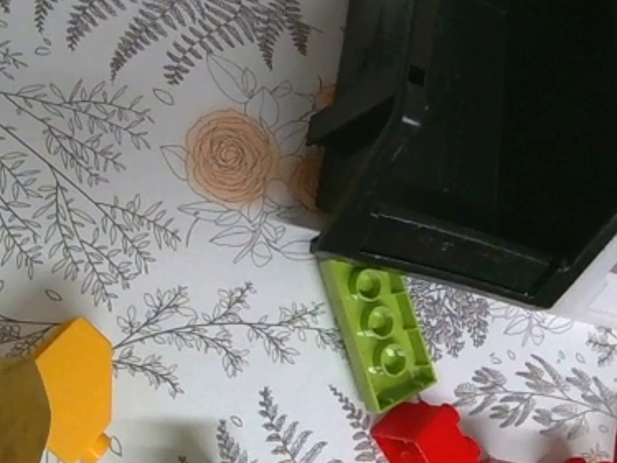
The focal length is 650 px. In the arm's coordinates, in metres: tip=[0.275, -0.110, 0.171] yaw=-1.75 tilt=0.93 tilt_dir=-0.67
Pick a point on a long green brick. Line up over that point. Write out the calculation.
Long green brick: pixel (380, 330)
Spot straight below the gripper: (122, 380)
Error right in the picture ≈ 0.100 m
Error up in the picture ≈ 0.018 m
Picture right, in the arm's axes = (cos(yaw), sin(yaw)) = (cos(-1.75), sin(-1.75)) = (-0.178, -0.984)
Picture up, in the arm's axes = (-sin(yaw), cos(yaw)) = (0.984, -0.178)
Move = error right × picture right + error up × picture up = 0.100 × (-0.178, -0.984) + 0.018 × (0.984, -0.178) = (0.000, -0.102) m
Goal = tip + move = (0.275, -0.110) + (0.000, -0.102) = (0.275, -0.212) m
Length of the move = √(0.000² + (-0.102)²) = 0.102 m
Lined up before the move (within 0.02 m)? 0.102 ≥ 0.02, so no
